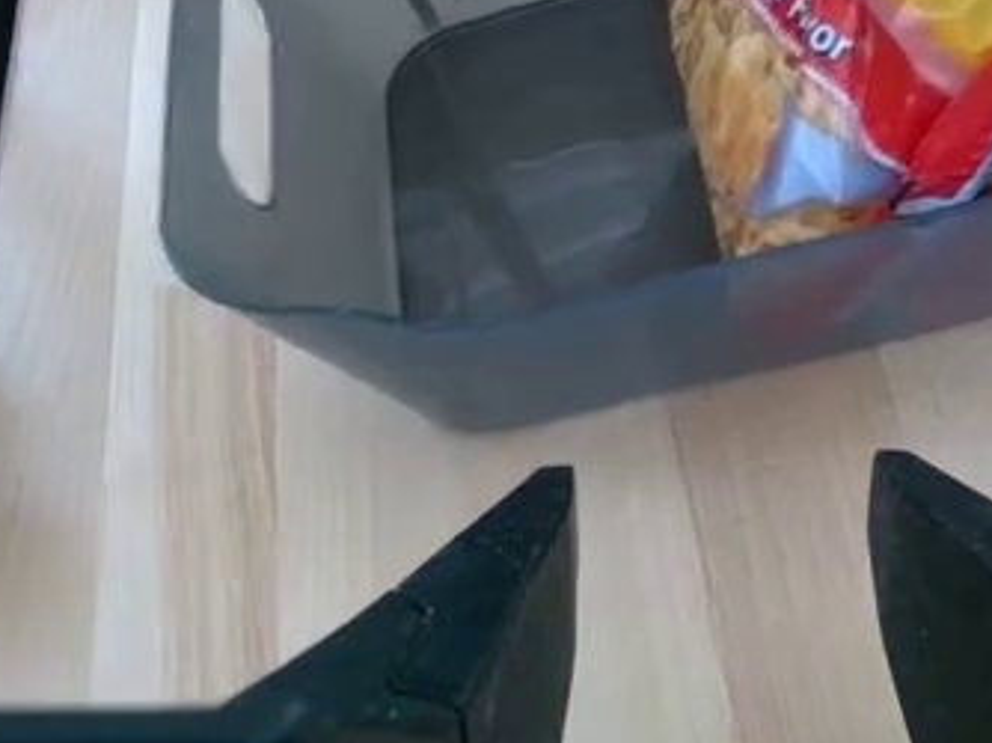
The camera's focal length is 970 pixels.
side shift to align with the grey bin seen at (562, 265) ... Left: 1 inch
